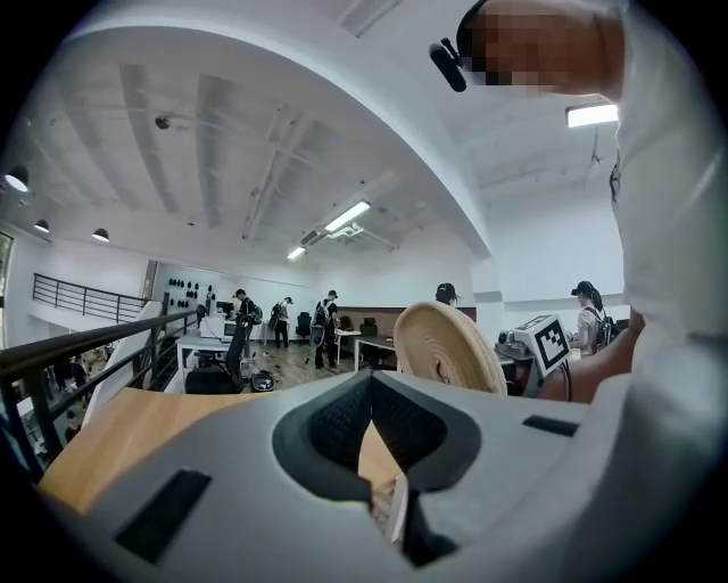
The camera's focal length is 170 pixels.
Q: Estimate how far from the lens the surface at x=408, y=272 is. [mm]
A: 3603mm.
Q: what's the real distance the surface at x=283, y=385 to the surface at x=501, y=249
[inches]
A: 160.5in.
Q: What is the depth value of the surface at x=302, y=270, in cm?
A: 618.3cm.
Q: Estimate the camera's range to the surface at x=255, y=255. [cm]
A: 516.7cm.
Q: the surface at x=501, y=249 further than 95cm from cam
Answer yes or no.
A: Yes.
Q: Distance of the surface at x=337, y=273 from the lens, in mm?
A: 5618mm.
